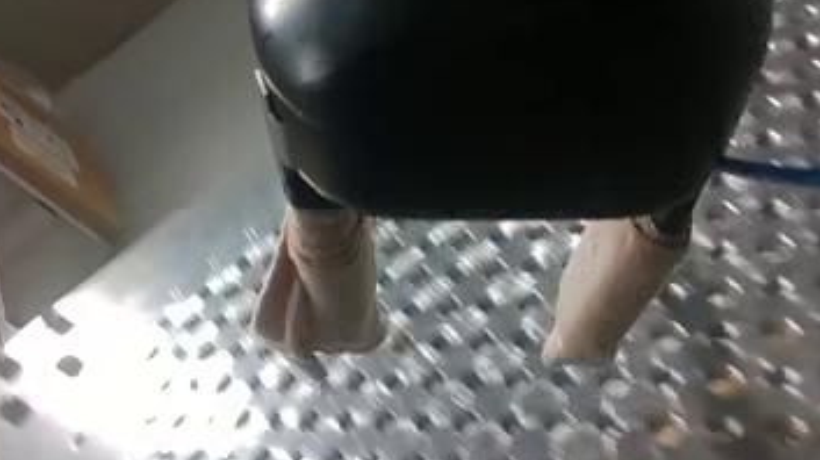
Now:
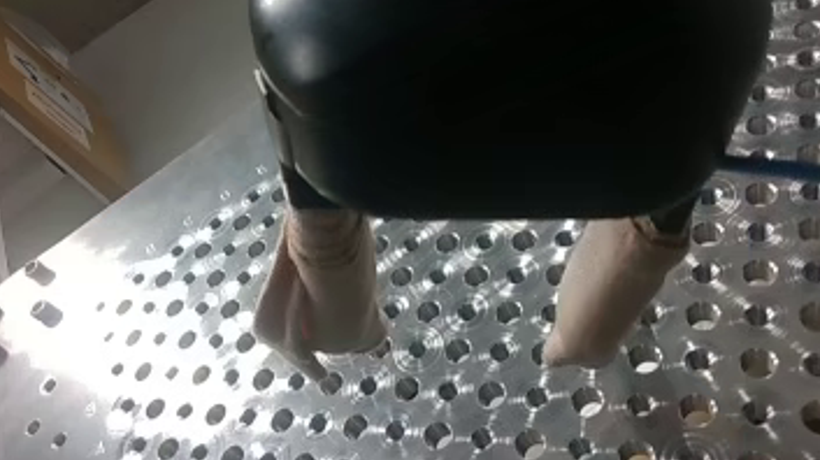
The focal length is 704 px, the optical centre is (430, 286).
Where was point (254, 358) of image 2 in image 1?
[295, 396]
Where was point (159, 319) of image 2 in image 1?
[190, 363]
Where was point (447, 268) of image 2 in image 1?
[491, 294]
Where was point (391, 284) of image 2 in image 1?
[434, 314]
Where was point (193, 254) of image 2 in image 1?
[222, 295]
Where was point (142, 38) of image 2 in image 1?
[125, 76]
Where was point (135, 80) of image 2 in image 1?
[120, 118]
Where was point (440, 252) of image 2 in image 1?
[482, 278]
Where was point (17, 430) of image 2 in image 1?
out of view
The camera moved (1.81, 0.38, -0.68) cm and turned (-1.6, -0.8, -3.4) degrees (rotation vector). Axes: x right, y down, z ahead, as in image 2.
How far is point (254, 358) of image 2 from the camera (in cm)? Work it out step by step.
In image 1: (295, 396)
Lens distortion: small
Corrected for the turn = (295, 396) rotated by (1.6, 0.8, 3.4) degrees = (300, 368)
Disparity in x = 300 - 254 = 46 px
Pixels from centre = 300 - 430 = -130 px
Depth = (focal length * move right - pixels from centre * move ahead) / disparity = (704 * 1.81 - (-130) * (-0.68)) / 46 = (1274.24 - 88.4) / 46 = 1185.84 / 46 = 25.8 cm
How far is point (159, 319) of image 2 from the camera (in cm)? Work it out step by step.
In image 1: (190, 363)
Lens distortion: small
Corrected for the turn = (190, 363) rotated by (1.6, 0.8, 3.4) degrees = (198, 329)
Disparity in x = 198 - 159 = 39 px
Pixels from centre = 198 - 430 = -232 px
Depth = (focal length * move right - pixels from centre * move ahead) / disparity = (704 * 1.81 - (-232) * (-0.68)) / 39 = (1274.24 - 157.76) / 39 = 1116.48 / 39 = 28.6 cm
